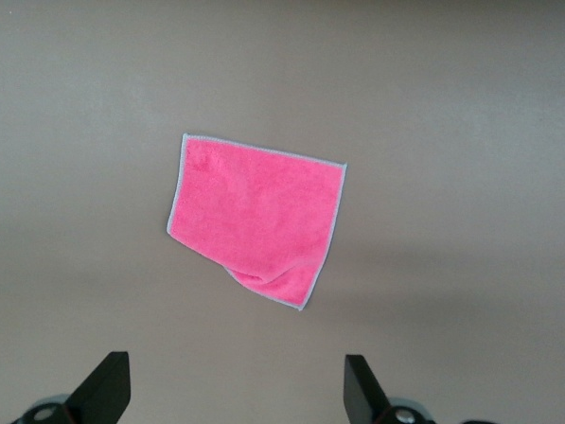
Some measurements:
How far vertically does the towel near (255, 208) sit from the gripper's forward line, in the gripper's own frame (centimetres)?
=> 4.5 centimeters up
What's the approach-axis offset to the towel near (255, 208) from the fingertips (centimetres)?
=> 39.1 centimeters
